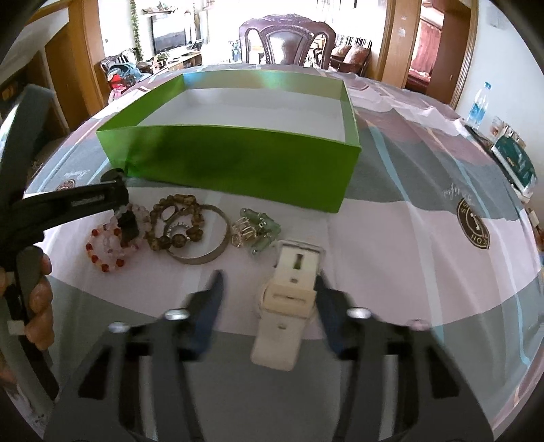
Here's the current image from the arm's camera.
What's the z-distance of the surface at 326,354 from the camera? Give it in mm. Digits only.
116

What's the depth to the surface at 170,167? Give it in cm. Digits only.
18.7

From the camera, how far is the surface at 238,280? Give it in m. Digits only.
0.149

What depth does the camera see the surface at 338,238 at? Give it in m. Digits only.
0.172

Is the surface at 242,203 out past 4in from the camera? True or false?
true

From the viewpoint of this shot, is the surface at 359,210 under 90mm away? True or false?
false

